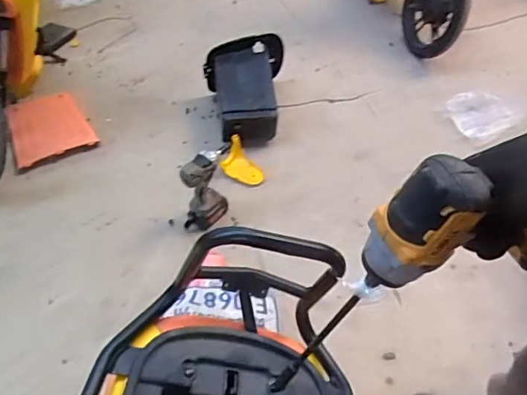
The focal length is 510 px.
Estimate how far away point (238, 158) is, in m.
1.603
